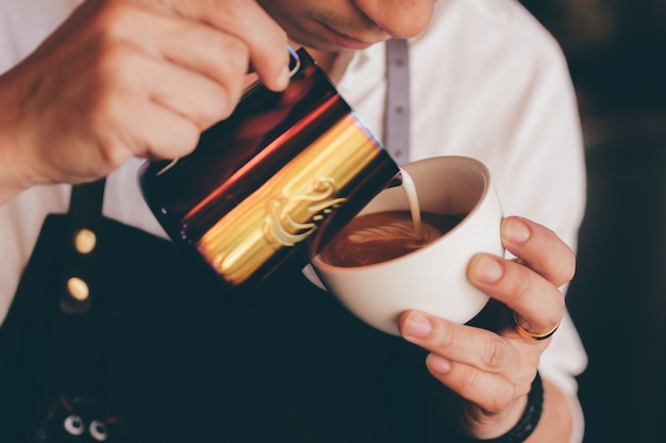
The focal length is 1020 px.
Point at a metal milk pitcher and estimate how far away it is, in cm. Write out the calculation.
Location: (270, 179)
Opposite edges: (170, 236), (362, 124)
Span in the image = sqrt((362 - 170)^2 + (236 - 124)^2) = 222 px
Real span ≈ 10.3 cm
Distance = focal length * real span / span in the image = 1020 * 10.3 / 222 = 47.3 cm
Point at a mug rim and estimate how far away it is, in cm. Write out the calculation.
Location: (434, 243)
Opposite edges: (315, 271), (487, 170)
Span in the image = sqrt((487 - 315)^2 + (271 - 170)^2) = 199 px
Real span ≈ 10.0 cm
Distance = focal length * real span / span in the image = 1020 * 10.0 / 199 = 51.3 cm
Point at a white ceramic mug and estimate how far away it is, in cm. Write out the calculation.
Location: (431, 260)
Opposite edges: (363, 320), (488, 173)
Span in the image = sqrt((488 - 363)^2 + (320 - 173)^2) = 193 px
Real span ≈ 9.5 cm
Distance = focal length * real span / span in the image = 1020 * 9.5 / 193 = 50.2 cm
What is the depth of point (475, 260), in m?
0.496
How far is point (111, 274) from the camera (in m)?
0.548
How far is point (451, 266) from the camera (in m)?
0.490
